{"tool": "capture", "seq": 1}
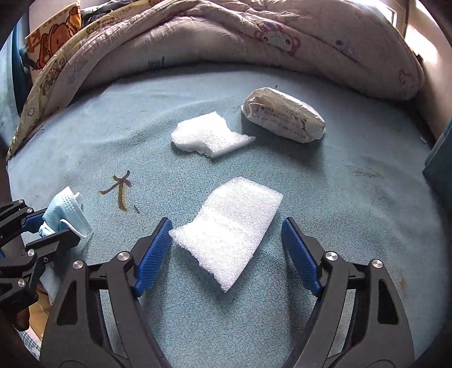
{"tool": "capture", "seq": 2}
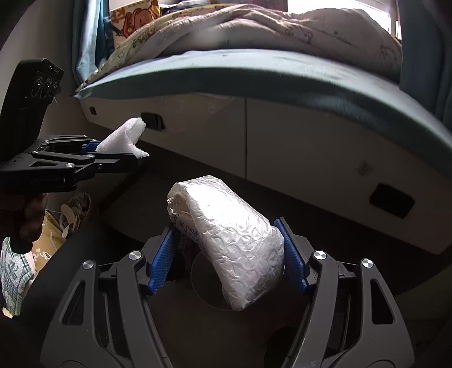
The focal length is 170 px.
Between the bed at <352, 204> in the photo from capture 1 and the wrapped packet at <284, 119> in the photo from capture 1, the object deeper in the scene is the wrapped packet.
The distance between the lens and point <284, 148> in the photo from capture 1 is 17.1 cm.
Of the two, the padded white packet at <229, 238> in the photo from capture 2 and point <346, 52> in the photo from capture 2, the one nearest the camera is the padded white packet at <229, 238> in the photo from capture 2.
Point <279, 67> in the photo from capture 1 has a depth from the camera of 33.7 cm.
